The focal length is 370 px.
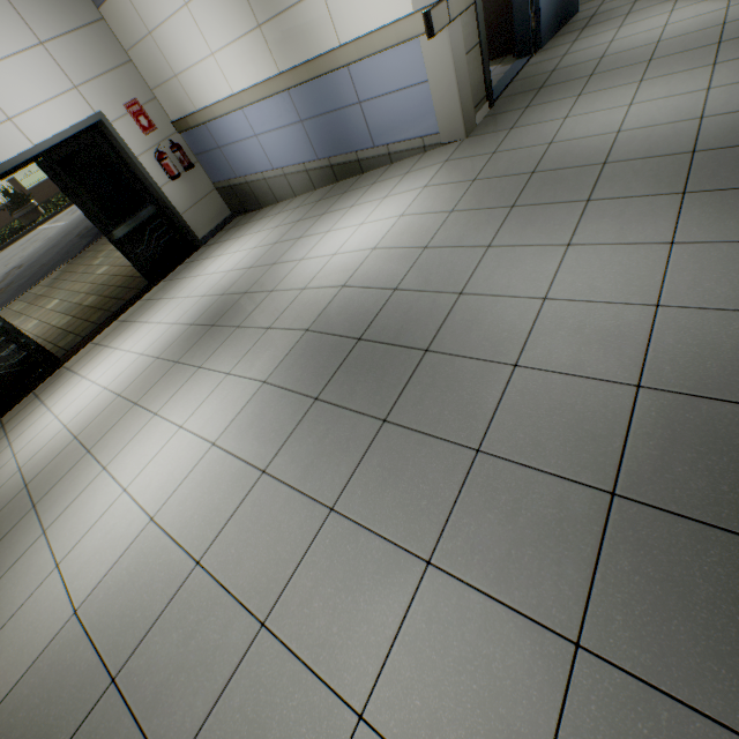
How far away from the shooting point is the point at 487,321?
2098 millimetres

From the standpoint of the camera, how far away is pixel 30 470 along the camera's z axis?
3.37 meters

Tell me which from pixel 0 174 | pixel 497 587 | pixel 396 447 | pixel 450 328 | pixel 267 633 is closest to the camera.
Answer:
pixel 497 587

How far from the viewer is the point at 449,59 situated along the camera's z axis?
11.6 feet

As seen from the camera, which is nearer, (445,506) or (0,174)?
(445,506)

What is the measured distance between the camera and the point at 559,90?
12.9ft

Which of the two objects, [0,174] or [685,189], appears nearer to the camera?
[685,189]

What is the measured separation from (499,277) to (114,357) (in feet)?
15.1

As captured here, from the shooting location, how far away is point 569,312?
1.92 m

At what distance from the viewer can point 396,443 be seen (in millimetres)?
1787

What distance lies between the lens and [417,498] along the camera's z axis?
1571mm

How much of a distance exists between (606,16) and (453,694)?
7.58 metres

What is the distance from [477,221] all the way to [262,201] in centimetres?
497

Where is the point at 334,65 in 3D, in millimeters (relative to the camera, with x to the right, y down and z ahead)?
(-391, -3377, 4102)

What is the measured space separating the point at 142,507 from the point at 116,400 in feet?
6.12

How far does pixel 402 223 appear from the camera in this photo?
10.7 ft

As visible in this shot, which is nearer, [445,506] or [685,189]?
[445,506]

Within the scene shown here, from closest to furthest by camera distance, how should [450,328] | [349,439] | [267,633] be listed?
1. [267,633]
2. [349,439]
3. [450,328]

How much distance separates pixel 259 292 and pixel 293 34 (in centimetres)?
300

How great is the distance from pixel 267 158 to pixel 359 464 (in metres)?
5.67

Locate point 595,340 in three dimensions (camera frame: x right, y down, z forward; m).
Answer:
(1.07, -0.14, 1.76)

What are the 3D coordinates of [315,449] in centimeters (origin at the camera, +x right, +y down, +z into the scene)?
(-28, 42, 195)

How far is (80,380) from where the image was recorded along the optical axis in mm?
4621
